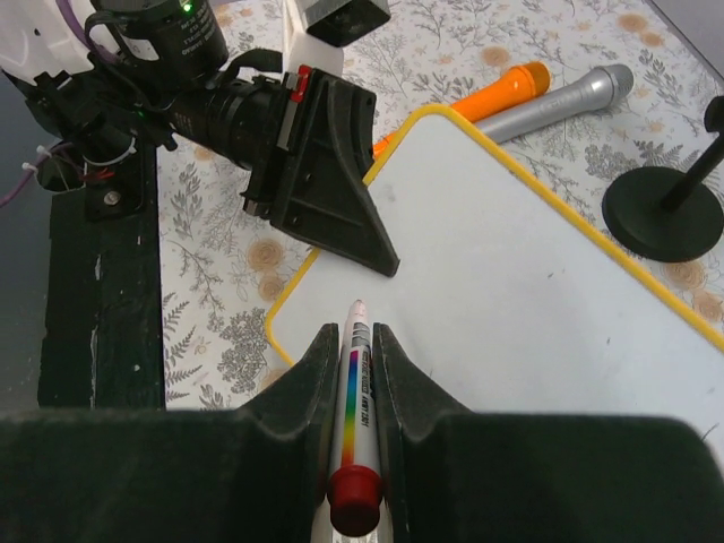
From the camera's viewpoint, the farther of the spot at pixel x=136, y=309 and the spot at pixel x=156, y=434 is the spot at pixel x=136, y=309.
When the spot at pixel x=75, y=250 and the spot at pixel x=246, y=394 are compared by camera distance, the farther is the spot at pixel x=75, y=250.
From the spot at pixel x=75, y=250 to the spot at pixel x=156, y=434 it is 0.558 meters.
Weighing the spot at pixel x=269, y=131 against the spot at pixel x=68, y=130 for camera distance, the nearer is the spot at pixel x=269, y=131.
